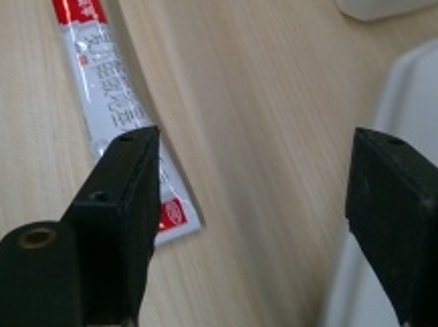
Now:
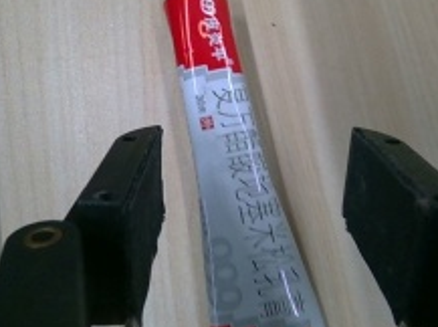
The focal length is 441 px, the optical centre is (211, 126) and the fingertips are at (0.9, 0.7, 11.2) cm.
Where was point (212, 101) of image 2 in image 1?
[86, 46]
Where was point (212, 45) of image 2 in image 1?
[82, 6]
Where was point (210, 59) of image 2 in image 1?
[81, 16]
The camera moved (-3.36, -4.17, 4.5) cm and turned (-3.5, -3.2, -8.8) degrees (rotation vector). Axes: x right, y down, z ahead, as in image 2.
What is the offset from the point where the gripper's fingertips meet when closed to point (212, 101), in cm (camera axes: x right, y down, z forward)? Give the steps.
In image 1: (86, 46)
Lens distortion: small
With the camera's turn undone = (86, 46) rotated by (3.5, 3.2, 8.8) degrees = (126, 3)
Parallax in y = 3 − 101 = -98 px
Pixels from centre = 3 − 126 = -123 px
Depth = (focal length × move down − pixels from centre × move ahead) / parallax = (441 × (-4.17) − (-123) × 4.5) / (-98) = (-1838.97 − (-553.5)) / (-98) = -1285.47 / (-98) = 13.1 cm
Right of the camera = (x − centre x) × depth / focal length = (212 − 211) × 13.1 / 441 = 0.0 cm
Down from the camera = (y − centre y) × depth / focal length = (101 − 126) × 13.1 / 441 = -0.7 cm
Offset = (right, down, depth) − fingertips = (0.0, -0.7, 13.1) − (0.9, 0.7, 11.2) = (-0.9, -1.4, 1.9) cm
Would closing now pinch that exact spot? no
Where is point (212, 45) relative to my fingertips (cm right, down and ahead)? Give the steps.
In image 1: (82, 6)
Lens distortion: small
With the camera's turn undone = (82, 6) rotated by (3.5, 3.2, 8.8) degrees = (128, -38)
Parallax in x = 128 − 212 = -84 px
Pixels from centre = 128 − 211 = -83 px
Depth = (focal length × move right − pixels from centre × move ahead) / parallax = (441 × (-3.36) − (-83) × 4.5) / (-84) = (-1481.76 − (-373.5)) / (-84) = -1108.26 / (-84) = 13.2 cm
Right of the camera = (x − centre x) × depth / focal length = (212 − 211) × 13.2 / 441 = 0.0 cm
Down from the camera = (y − centre y) × depth / focal length = (45 − 126) × 13.2 / 441 = -2.4 cm
Offset = (right, down, depth) − fingertips = (0.0, -2.4, 13.2) − (0.9, 0.7, 11.2) = (-0.9, -3.1, 2.0) cm
Would closing now pinch that exact spot? no
